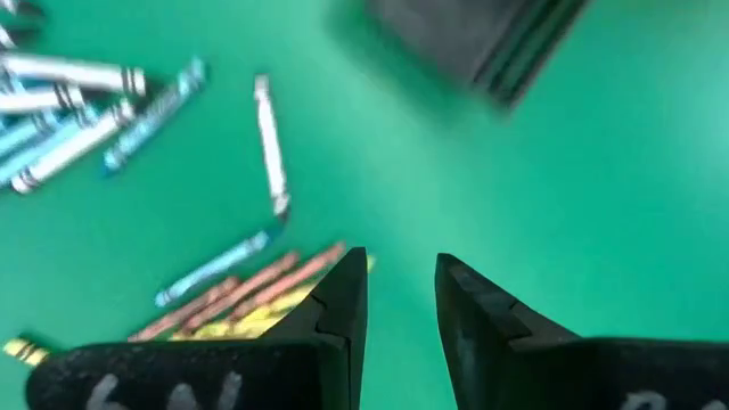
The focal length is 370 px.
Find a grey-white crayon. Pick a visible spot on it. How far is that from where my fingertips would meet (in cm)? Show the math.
Where the fingertips would meet: pixel (404, 269), depth ~ 10.9 cm
Grey-white crayon: pixel (270, 141), depth ~ 24.9 cm
Forward = object depth - fingertip depth = 24.9 - 10.9 = 14.0 cm
Right of the fingertips ~ -7.6 cm
Down from the fingertips ~ -6.2 cm
Total distance = sqrt(forward**2 + right**2 + down**2) = sqrt(14.0**2 + (-7.6)**2 + (-6.2)**2) = 17.1 cm
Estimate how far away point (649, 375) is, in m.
0.037
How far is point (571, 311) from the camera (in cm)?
32.1
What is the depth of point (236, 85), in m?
0.242
